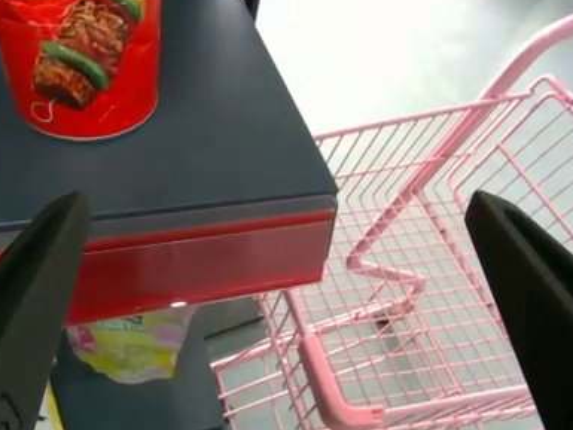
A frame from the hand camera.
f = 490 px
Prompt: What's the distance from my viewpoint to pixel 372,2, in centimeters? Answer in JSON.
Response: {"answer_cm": 225.2}

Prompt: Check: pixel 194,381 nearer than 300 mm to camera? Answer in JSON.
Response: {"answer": false}

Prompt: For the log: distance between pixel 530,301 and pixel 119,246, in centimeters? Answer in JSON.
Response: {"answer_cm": 15.6}

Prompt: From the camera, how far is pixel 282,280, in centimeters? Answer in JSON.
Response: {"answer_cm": 25.2}

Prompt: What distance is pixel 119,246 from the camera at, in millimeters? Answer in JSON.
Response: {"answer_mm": 201}

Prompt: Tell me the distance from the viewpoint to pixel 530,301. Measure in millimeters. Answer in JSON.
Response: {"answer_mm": 98}

